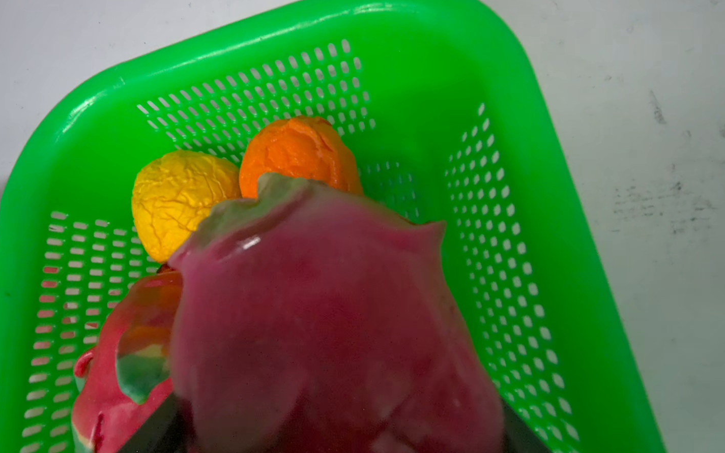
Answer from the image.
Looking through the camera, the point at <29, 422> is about 159 millimetres away.
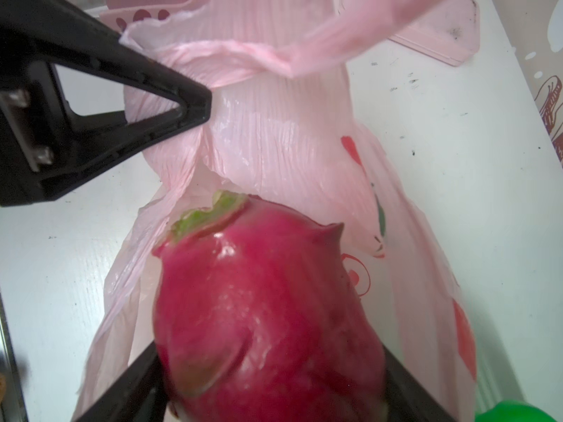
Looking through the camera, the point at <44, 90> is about 76 millimetres away.
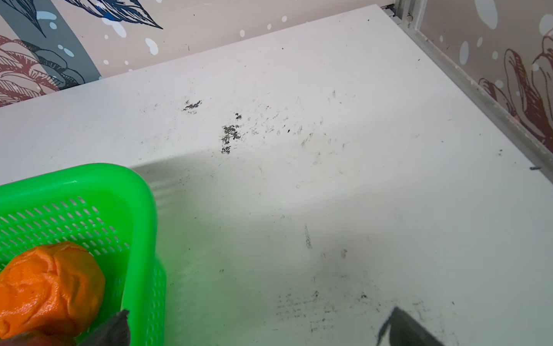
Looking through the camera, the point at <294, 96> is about 359 millimetres away.
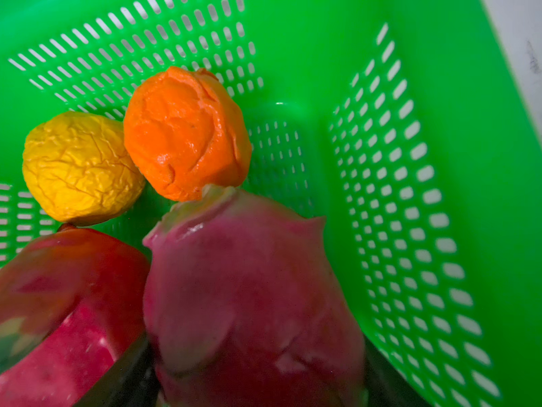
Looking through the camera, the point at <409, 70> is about 78 millimetres away.
